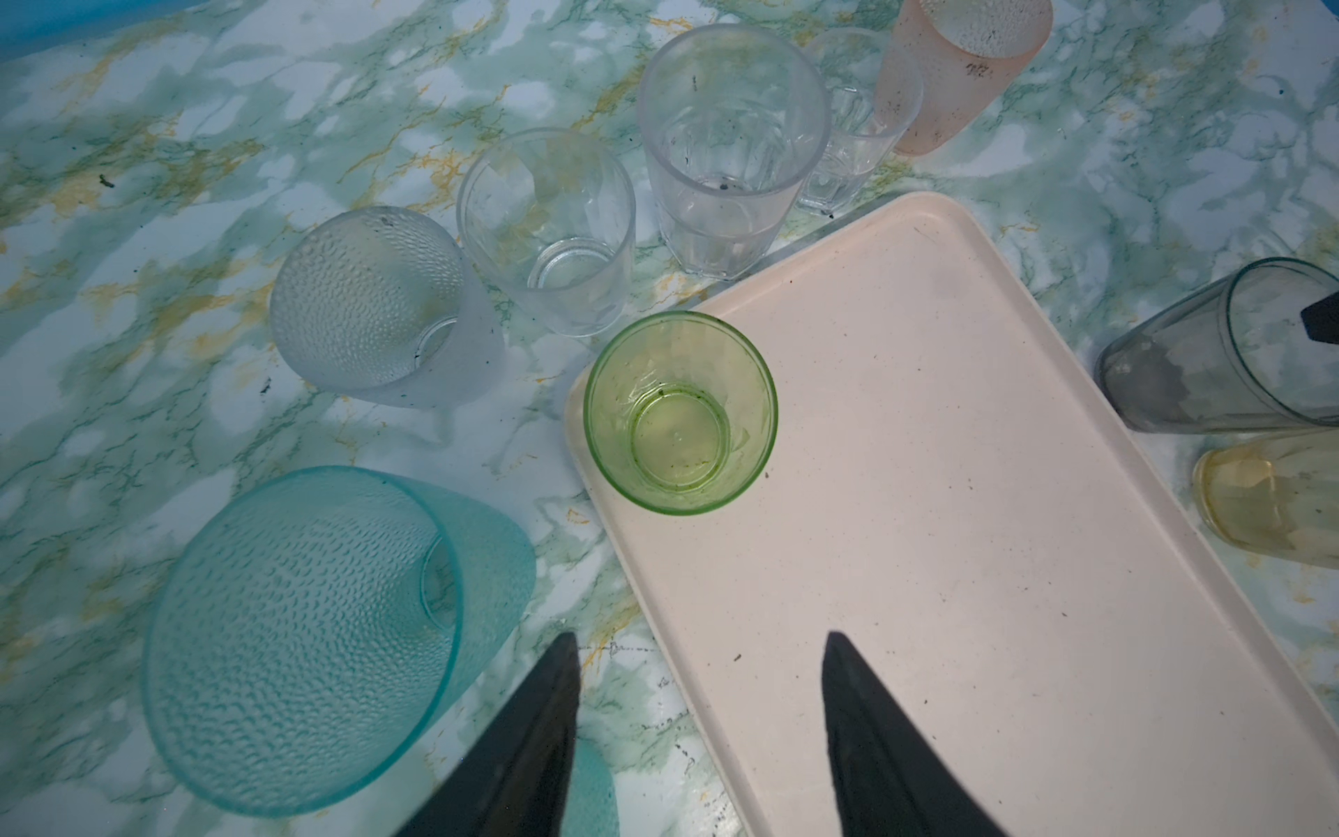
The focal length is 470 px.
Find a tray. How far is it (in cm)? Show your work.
Pixel: (959, 521)
Edges: (710, 751), (1160, 482)
Apparent size = √((1160 - 710)² + (751 - 482)²) = 524 px
Physical size ≈ 27.2 cm
Depth = focal length × physical size / apparent size = 470 × 27.2 / 524 = 24.4 cm
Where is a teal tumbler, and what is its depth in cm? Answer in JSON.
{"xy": [346, 594], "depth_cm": 18.3}
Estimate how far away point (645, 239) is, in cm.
28.4
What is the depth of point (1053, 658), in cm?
23.9
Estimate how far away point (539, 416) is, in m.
0.254
